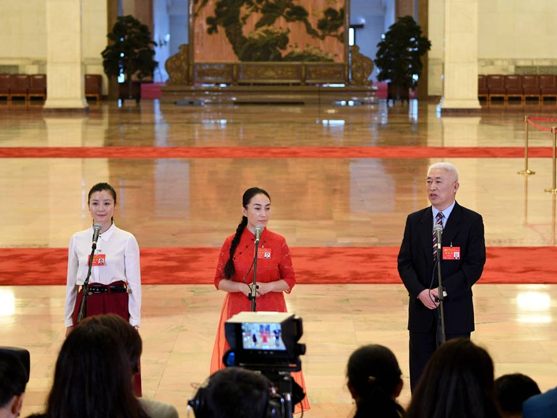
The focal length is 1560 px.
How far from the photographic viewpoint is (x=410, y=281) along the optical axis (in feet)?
26.4

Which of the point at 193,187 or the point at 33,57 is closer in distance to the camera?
the point at 193,187

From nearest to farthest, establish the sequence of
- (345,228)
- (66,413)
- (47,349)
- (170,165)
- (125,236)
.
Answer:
(66,413) → (125,236) → (47,349) → (345,228) → (170,165)

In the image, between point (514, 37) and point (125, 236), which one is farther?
point (514, 37)

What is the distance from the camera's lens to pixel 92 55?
58.7 metres

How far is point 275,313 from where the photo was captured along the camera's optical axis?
17.0 ft

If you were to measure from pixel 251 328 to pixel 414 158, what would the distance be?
910 inches

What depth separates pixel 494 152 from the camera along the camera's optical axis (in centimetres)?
2872

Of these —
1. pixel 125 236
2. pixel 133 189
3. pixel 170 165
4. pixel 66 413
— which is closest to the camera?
pixel 66 413

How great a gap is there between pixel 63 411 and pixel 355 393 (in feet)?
3.63

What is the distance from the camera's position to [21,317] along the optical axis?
11654 millimetres

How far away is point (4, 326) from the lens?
11.3 meters

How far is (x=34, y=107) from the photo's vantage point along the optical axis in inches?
2072

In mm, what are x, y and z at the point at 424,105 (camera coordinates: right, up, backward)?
(5163, 3670, -55150)

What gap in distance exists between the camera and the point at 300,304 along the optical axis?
40.2 ft

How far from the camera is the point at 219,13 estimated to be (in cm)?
5830

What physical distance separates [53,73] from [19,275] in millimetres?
33899

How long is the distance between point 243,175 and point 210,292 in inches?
441

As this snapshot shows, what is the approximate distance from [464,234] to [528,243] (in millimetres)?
7788

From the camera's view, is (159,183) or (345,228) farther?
(159,183)

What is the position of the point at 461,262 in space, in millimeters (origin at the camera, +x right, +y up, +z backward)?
(961, -282, -8150)

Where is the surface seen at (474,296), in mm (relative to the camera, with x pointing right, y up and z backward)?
(1592, -709, -12641)

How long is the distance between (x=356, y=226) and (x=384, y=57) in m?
36.9
